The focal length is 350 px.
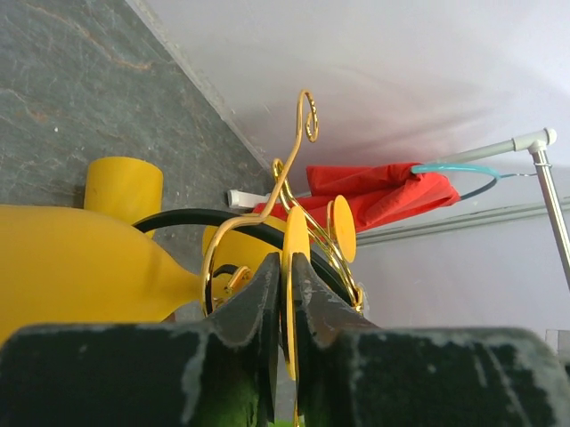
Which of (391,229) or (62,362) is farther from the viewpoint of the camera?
(391,229)

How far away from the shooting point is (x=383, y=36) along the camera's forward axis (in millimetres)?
547

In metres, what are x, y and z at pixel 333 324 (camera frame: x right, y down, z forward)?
(0.009, 0.024, 0.075)

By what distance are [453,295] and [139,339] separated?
40.26 inches

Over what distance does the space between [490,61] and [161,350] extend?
69.0 centimetres

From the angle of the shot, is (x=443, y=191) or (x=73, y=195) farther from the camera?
(x=443, y=191)

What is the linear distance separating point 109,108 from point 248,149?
0.346 m

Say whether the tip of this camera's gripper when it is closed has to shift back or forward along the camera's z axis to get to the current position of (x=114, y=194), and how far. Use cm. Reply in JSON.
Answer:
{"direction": "forward", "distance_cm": 20.0}

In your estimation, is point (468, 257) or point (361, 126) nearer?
point (361, 126)

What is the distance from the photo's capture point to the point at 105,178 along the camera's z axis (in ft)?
1.159

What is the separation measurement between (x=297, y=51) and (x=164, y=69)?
0.221m

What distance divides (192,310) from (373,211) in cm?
31.8

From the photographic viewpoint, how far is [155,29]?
55.9cm

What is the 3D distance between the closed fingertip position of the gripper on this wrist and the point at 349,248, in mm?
246

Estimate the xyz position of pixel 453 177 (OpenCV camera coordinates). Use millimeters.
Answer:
(379, -82, 803)

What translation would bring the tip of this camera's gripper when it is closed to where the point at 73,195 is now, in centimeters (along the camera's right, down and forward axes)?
(-24.2, -3.9, 23.9)

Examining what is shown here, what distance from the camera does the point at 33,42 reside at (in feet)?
1.250

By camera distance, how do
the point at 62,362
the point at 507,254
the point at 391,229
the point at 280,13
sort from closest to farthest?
the point at 62,362
the point at 280,13
the point at 507,254
the point at 391,229

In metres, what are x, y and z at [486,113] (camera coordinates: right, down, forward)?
(0.375, -0.190, 0.658)

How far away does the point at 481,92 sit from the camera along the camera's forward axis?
621 mm

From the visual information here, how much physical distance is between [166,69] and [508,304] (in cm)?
93.0

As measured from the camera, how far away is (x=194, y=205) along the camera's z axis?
0.572 metres

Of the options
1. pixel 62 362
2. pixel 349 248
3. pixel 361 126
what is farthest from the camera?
pixel 361 126

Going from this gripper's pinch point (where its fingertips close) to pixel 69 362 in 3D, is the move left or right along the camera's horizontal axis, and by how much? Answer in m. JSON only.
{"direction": "left", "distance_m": 0.018}

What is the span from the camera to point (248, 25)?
54.8cm

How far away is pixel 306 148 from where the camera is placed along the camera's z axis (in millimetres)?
764

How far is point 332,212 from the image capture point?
0.364m
